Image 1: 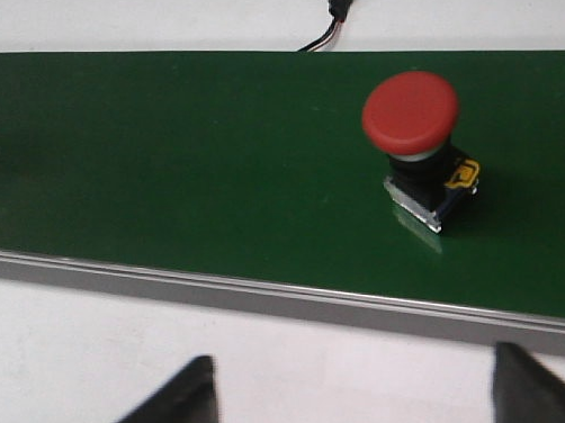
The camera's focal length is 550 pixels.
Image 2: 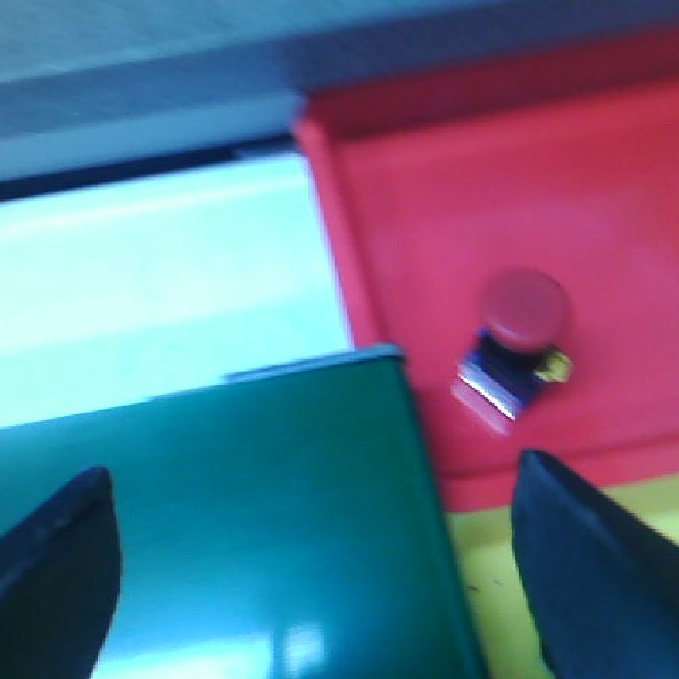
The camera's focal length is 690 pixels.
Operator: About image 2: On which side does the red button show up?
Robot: Right
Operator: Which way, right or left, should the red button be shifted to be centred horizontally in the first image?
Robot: Left
